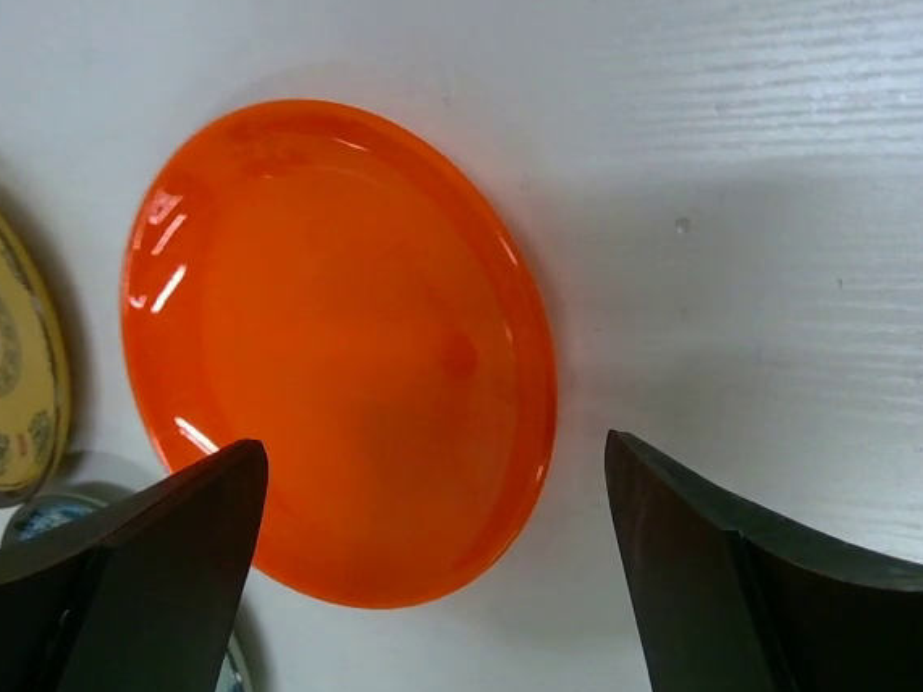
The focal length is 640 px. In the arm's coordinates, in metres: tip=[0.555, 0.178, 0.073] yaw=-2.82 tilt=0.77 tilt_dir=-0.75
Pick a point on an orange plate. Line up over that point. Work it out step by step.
Orange plate: at (330, 296)
Spot straight below the gripper: (487, 414)
Error right in the picture ≈ -0.052 m
Error up in the picture ≈ 0.031 m
Picture right, in the arm's axes = (cos(yaw), sin(yaw)) = (cos(-2.82), sin(-2.82)) = (-0.949, -0.316)
Picture up, in the arm's axes = (-sin(yaw), cos(yaw)) = (0.316, -0.949)
Move = error right × picture right + error up × picture up = -0.052 × (-0.949, -0.316) + 0.031 × (0.316, -0.949) = (0.059, -0.013) m
Target = tip + move = (0.555, 0.178) + (0.059, -0.013) = (0.614, 0.165) m
Distance to move = √(0.059² + (-0.013)²) = 0.060 m
Already lined up (within 0.02 m)? 0.060 ≥ 0.02, so no
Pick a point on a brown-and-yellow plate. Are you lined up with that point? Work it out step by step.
Brown-and-yellow plate: at (4, 377)
Spot straight below the gripper: (487, 414)
Error right in the picture ≈ -0.230 m
Error up in the picture ≈ -0.011 m, ignoring height (the point only appears above the landing spot because of the viewpoint)
Picture right, in the arm's axes = (cos(yaw), sin(yaw)) = (cos(-2.82), sin(-2.82)) = (-0.949, -0.316)
Picture up, in the arm's axes = (-sin(yaw), cos(yaw)) = (0.316, -0.949)
Move = error right × picture right + error up × picture up = -0.230 × (-0.949, -0.316) + (-0.011) × (0.316, -0.949) = (0.215, 0.083) m
Target = tip + move = (0.555, 0.178) + (0.215, 0.083) = (0.770, 0.261) m
Distance to move = √(0.215² + 0.083²) = 0.230 m
Lined up (within 0.02 m)? 0.230 ≥ 0.02, so no
